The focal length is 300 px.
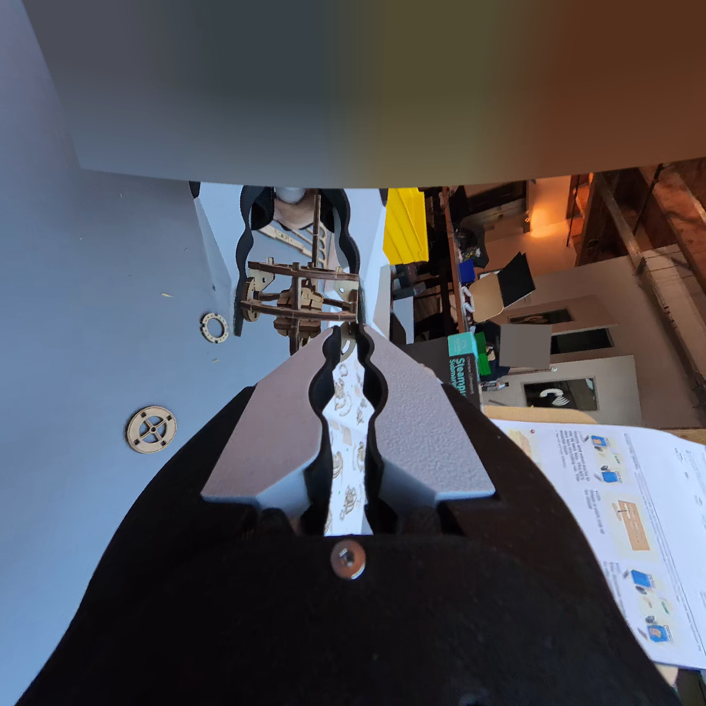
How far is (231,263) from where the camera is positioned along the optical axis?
0.134 meters

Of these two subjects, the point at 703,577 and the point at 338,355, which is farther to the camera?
the point at 703,577

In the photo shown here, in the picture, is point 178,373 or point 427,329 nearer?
point 178,373

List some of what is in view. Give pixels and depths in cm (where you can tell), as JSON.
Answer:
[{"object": "dark box", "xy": [464, 366], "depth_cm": 48.8}, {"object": "ring", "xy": [214, 327]}, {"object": "loose wooden wheel", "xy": [151, 429], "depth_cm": 19.4}]

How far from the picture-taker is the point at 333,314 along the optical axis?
132 millimetres

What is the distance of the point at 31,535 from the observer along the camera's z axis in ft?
0.464

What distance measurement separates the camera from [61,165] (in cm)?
17.5

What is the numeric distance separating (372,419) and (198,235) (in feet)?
0.811

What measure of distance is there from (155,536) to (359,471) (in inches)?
15.05

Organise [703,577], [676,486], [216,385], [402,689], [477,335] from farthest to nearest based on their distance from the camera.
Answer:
[477,335], [676,486], [703,577], [216,385], [402,689]

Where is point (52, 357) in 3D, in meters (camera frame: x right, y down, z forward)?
(-0.160, 0.003, 0.158)

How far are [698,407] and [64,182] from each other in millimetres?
5292

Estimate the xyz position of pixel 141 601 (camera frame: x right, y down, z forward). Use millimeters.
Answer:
(-32, 38, 45)

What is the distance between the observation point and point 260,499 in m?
0.063

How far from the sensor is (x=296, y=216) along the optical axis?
205 mm

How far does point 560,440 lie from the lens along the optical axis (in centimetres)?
48.0

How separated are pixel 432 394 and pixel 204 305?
22.1 centimetres

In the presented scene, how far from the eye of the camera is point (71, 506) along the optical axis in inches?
6.11
